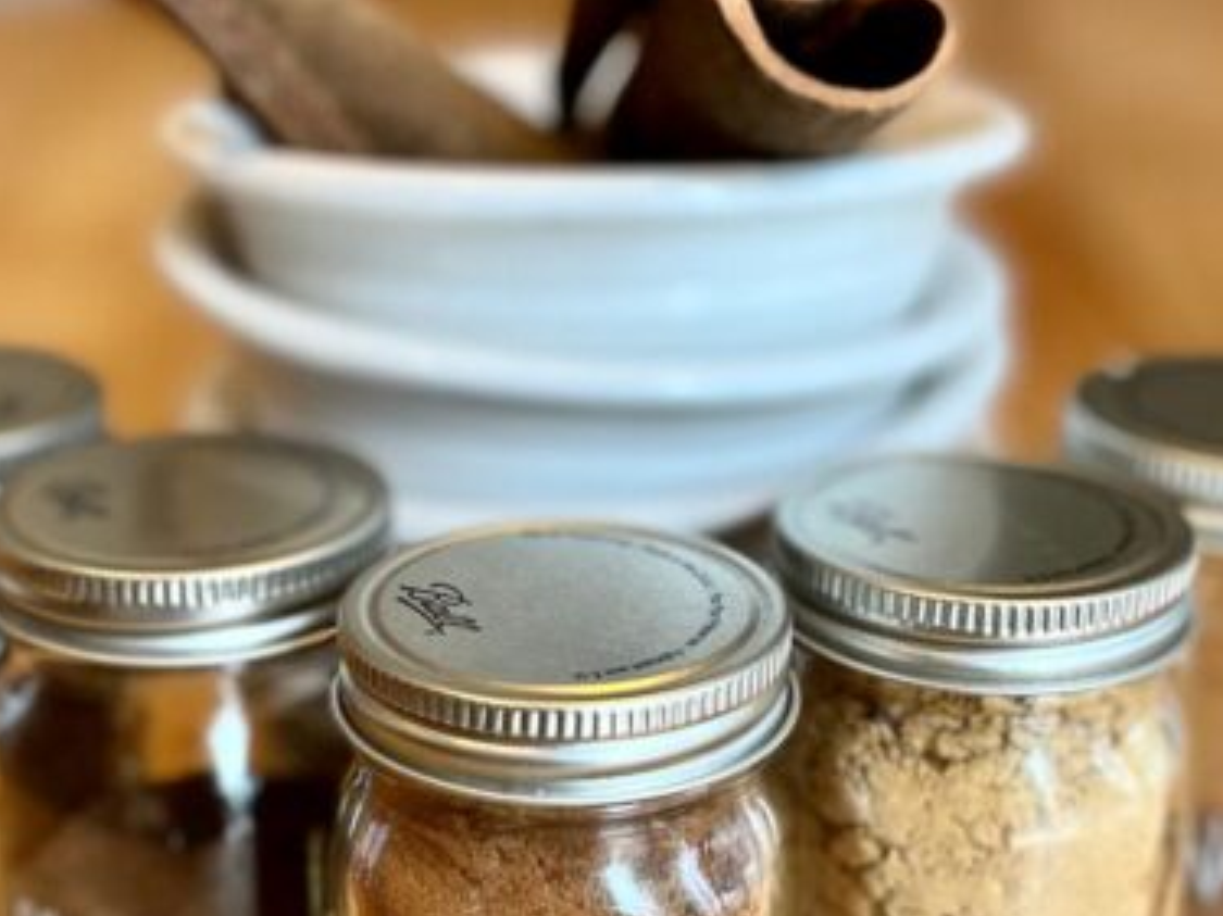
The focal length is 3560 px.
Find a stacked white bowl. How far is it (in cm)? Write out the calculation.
Location: (598, 308)
Edges: (167, 275), (1002, 314)
Size in the image = sqrt((1002 - 167)**2 + (314 - 275)**2) = 836 px
Actual size ~ 13.0 cm
Distance = focal length * actual size / size in the image = 3560 * 13.0 / 836 = 55.4 cm
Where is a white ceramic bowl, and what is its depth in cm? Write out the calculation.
Location: (604, 229)
Edges: (226, 229), (1022, 151)
Size in the image = sqrt((1022 - 226)**2 + (229 - 151)**2) = 800 px
Actual size ~ 12.3 cm
Distance = focal length * actual size / size in the image = 3560 * 12.3 / 800 = 54.7 cm
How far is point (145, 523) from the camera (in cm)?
52.0
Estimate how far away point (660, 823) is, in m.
0.478
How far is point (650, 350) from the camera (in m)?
0.554
